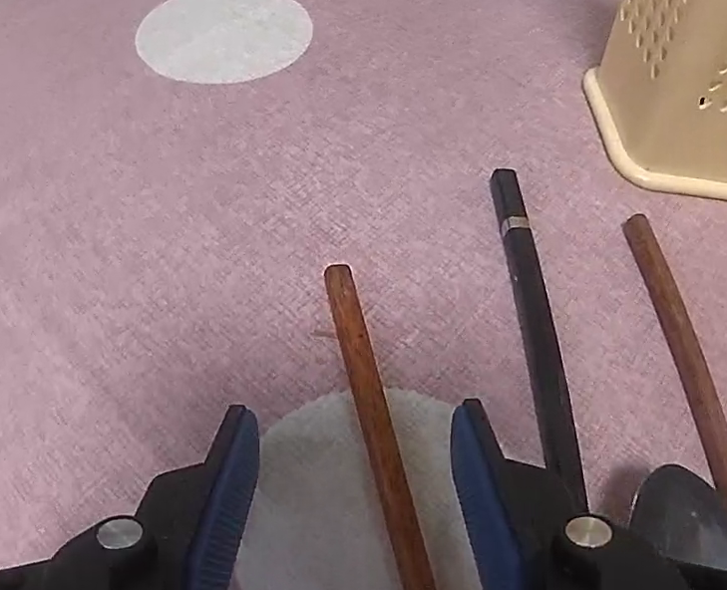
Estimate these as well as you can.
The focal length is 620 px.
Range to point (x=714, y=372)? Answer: It's 153 mm away.
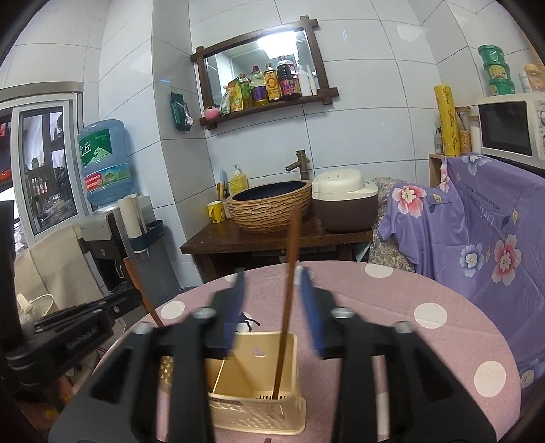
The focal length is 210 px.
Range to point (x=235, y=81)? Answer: It's 929 mm away.
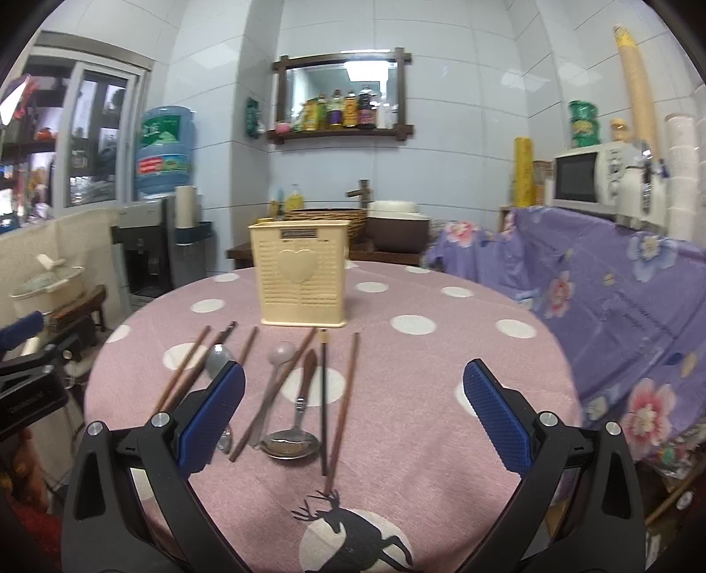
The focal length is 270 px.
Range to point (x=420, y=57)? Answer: It's 1078 mm away.
